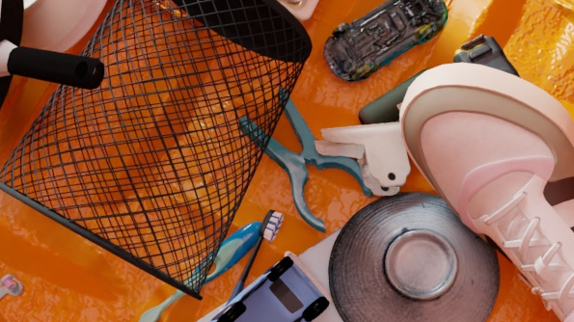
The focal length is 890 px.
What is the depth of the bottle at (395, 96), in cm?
73.1
